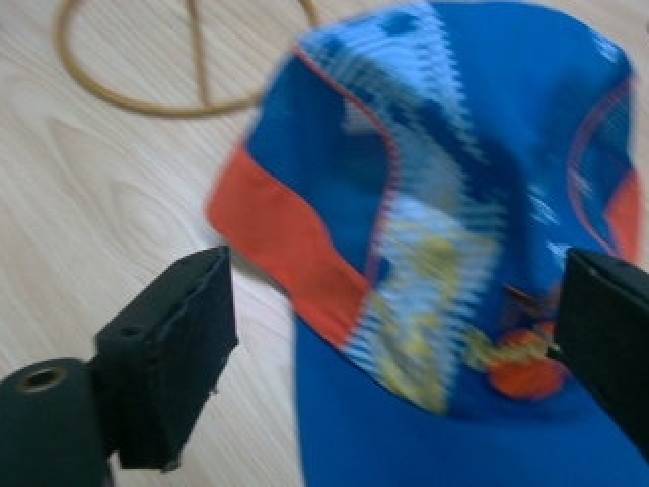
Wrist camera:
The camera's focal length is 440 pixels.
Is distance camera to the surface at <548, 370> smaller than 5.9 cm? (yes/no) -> No
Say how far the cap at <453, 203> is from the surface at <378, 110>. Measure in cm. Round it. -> Approx. 4 cm
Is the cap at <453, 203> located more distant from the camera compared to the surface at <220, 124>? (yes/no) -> No
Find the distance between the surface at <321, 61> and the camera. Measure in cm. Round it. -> Approx. 15 cm
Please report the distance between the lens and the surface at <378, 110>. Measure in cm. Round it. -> Approx. 14 cm
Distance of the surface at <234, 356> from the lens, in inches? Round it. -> Approx. 7 in
